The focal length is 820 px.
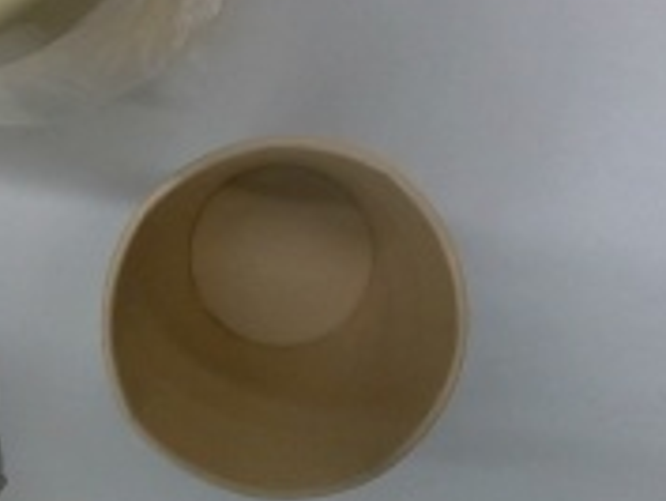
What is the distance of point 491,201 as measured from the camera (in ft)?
0.793

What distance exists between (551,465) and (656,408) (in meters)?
0.036

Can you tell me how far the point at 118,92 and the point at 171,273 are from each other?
5.5 centimetres

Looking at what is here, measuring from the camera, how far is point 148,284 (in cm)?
19.1

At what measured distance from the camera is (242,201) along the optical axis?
0.232 m

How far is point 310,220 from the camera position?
23.4cm

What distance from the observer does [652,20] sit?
0.780ft

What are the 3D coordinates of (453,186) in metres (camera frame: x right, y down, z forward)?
(0.034, -0.018, 0.240)

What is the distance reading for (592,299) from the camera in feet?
0.816

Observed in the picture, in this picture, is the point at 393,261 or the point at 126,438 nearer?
the point at 393,261

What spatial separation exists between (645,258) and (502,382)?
0.056 meters

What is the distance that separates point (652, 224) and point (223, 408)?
0.139 m

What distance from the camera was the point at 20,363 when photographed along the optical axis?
0.238 metres

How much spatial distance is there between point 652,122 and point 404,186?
4.65 inches

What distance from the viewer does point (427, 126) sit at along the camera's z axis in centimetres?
23.7

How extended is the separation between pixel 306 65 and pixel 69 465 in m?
0.140

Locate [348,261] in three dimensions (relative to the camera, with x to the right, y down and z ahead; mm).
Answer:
(4, 3, 236)

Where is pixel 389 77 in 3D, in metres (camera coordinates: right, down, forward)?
(0.015, -0.049, 0.234)

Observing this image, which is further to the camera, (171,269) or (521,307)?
(521,307)

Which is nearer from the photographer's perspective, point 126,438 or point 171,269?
point 171,269

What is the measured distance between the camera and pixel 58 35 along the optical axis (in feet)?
0.324
